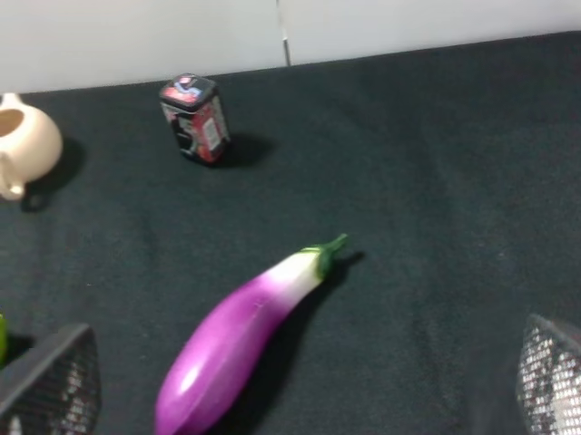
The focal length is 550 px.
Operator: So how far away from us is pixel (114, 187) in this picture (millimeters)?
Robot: ~552 mm
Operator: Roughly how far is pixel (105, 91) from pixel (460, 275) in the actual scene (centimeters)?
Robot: ~46.1 cm
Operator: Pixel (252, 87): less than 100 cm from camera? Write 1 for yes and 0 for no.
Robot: 1
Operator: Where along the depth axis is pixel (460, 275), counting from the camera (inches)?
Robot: ~17.5 in
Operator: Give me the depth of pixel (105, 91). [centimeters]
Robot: ~66.1 cm
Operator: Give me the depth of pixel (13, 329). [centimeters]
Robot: ~45.5 cm
